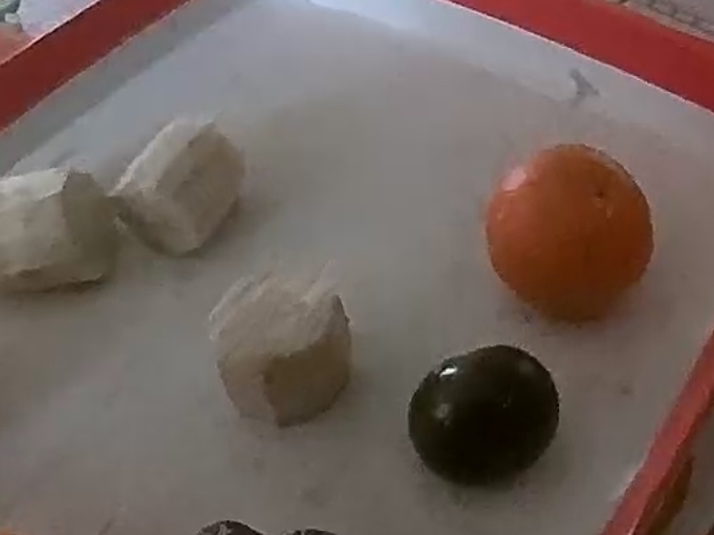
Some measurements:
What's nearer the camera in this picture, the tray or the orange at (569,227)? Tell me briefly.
Going with the orange.
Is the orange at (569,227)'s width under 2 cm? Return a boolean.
false
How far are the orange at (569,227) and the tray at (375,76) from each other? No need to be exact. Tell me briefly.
About 10 cm, straight-line.
